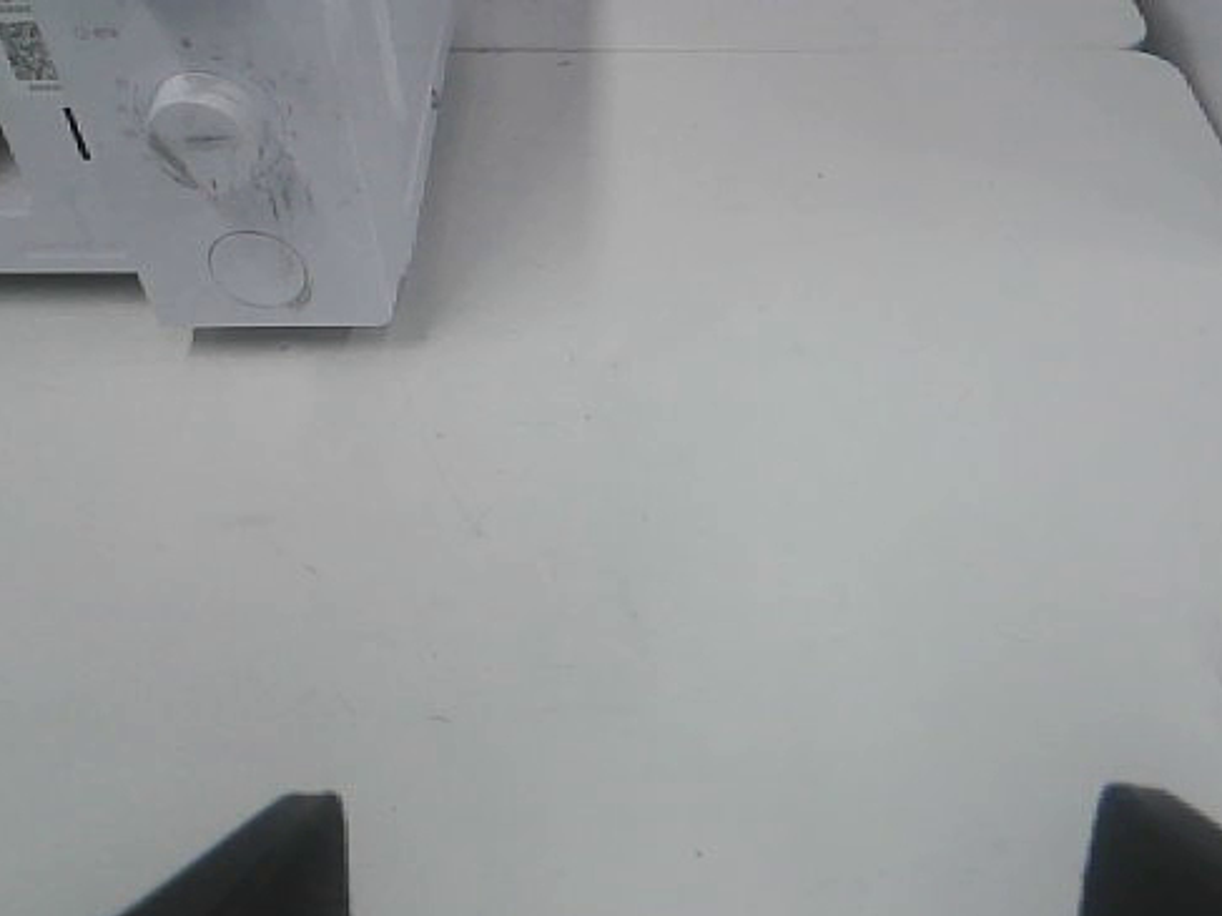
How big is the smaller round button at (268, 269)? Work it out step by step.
Actual span: about 3.6 cm
Opposite edges: (212, 269), (307, 269)
Span in the image = 307 - 212 = 95 px
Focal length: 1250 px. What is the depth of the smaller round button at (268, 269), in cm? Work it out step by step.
Depth = focal length * actual span / span in the image = 1250 * 3.6 / 95 = 47.4 cm
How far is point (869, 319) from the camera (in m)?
0.545
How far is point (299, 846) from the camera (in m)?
0.104
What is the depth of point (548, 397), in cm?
50.8
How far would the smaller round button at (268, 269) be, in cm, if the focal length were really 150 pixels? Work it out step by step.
Depth = focal length * actual span / span in the image = 150 * 3.6 / 95 = 5.7 cm
